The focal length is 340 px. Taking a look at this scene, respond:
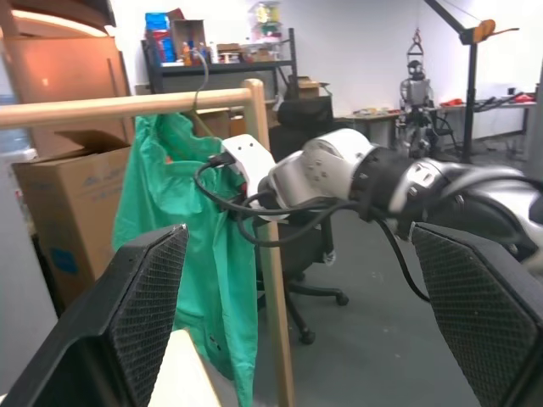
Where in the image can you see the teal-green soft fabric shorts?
(191,255)

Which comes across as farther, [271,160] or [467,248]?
[271,160]

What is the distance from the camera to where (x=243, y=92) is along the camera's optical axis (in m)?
0.459

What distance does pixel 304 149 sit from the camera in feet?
1.049

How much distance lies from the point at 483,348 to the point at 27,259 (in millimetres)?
1005

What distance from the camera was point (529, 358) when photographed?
0.062 m

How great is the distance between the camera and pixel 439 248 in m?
0.089

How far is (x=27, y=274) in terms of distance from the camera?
825mm

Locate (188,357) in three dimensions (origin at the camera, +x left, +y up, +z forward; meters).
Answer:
(0.105, -0.190, 0.418)

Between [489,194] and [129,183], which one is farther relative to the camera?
[129,183]

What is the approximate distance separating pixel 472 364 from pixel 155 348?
73mm

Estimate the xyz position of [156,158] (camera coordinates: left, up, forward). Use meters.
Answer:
(0.173, 0.071, 0.499)

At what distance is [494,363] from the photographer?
6.9cm

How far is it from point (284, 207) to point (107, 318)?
298 mm

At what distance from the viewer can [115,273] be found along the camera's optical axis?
0.231 ft

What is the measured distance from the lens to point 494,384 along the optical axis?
0.227 ft

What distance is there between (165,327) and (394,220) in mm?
237

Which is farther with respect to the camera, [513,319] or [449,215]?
[449,215]
